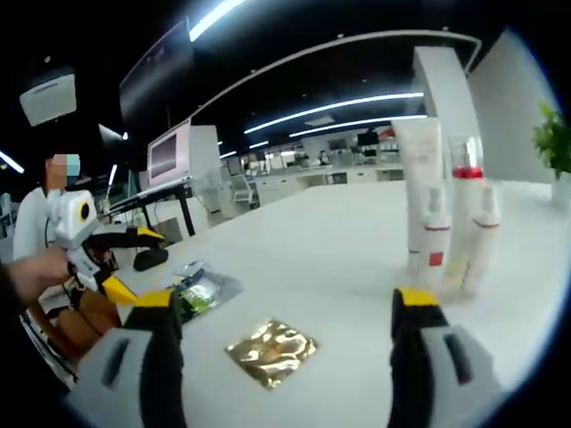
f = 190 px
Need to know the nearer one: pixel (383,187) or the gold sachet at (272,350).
The gold sachet at (272,350).
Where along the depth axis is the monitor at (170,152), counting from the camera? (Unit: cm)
Roughly 65.6 cm.
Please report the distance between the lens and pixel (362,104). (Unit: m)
Roughly 3.790 m.
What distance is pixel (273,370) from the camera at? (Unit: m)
Roughly 0.109 m.
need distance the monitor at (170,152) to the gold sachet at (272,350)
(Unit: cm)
Roughly 79.4 cm.
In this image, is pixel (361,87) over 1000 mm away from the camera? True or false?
True.
